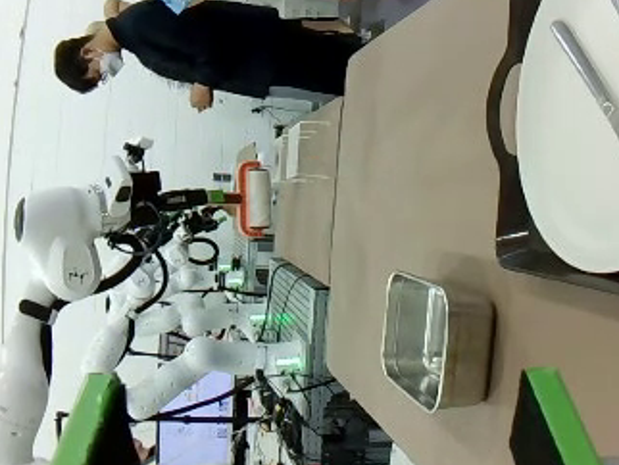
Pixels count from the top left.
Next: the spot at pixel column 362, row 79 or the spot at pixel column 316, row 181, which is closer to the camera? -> spot at pixel column 362, row 79
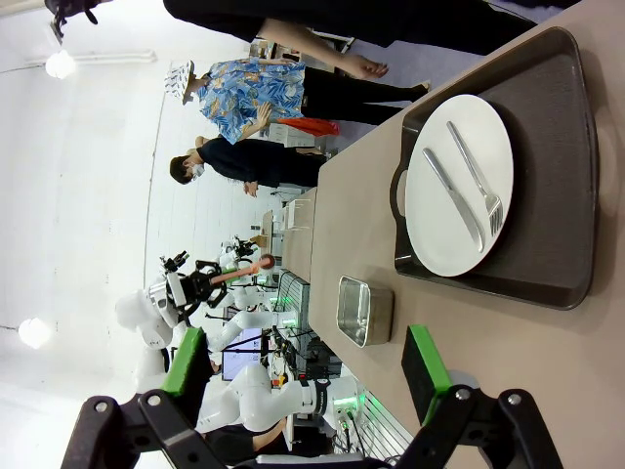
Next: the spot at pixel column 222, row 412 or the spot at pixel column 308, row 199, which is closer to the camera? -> spot at pixel column 222, row 412
